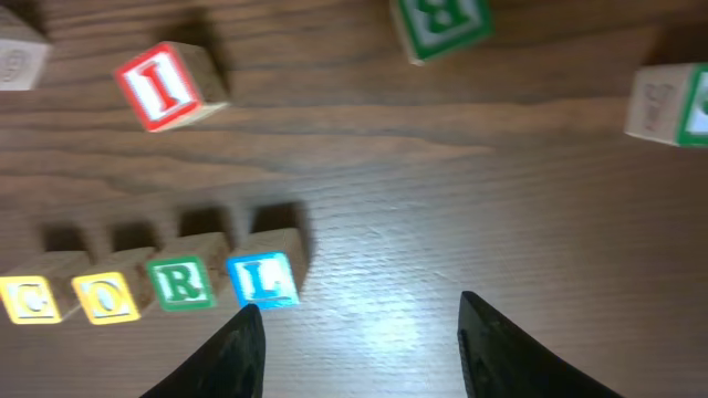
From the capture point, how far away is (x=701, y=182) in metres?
0.172

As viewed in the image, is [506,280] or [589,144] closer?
[589,144]

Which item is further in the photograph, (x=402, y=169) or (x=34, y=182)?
(x=34, y=182)

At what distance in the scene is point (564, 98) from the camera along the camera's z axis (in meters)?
0.167

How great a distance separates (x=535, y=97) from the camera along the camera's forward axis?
16.8cm

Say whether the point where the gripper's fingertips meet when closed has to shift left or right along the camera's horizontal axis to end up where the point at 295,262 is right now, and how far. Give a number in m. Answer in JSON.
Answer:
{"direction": "left", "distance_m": 0.028}

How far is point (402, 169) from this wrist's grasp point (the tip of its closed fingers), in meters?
0.105

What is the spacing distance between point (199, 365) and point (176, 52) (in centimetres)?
13.2

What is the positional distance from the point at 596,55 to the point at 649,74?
2.2 centimetres

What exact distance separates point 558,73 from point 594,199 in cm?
6.6

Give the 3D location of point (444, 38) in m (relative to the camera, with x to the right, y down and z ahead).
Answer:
(0.036, -0.061, 0.136)

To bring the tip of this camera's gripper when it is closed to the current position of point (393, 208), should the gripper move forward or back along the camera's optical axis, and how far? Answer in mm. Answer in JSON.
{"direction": "forward", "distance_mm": 96}

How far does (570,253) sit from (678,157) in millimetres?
66

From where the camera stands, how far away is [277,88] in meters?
0.178

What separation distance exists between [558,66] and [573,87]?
0.49 inches

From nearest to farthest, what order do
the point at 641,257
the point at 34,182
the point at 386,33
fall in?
1. the point at 386,33
2. the point at 641,257
3. the point at 34,182

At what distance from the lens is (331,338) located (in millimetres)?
220

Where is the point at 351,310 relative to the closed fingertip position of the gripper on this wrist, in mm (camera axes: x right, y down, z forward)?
(1, 32, 117)

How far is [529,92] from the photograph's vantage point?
6.58 inches

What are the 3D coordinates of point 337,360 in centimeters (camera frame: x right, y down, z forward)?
(-0.8, 10.3, 22.5)

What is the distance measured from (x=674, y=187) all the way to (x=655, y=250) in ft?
0.111

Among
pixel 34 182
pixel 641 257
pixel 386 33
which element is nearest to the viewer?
pixel 386 33

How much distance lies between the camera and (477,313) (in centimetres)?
7.9

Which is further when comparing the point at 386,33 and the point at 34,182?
the point at 34,182

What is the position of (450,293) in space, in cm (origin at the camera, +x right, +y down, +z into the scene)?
(5.7, 5.4, 20.3)

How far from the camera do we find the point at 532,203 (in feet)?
0.600

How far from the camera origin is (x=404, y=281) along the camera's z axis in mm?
203
